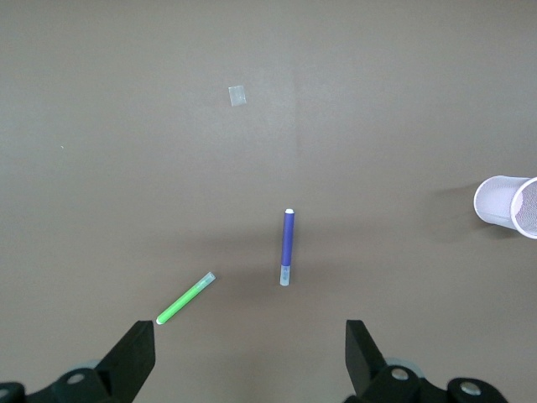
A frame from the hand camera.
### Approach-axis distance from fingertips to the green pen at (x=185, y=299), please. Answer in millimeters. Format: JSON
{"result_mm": 386}

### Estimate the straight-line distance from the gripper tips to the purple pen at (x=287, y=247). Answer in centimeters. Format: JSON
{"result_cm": 38.2}

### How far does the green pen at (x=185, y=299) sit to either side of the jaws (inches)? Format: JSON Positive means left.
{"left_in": 5.5}

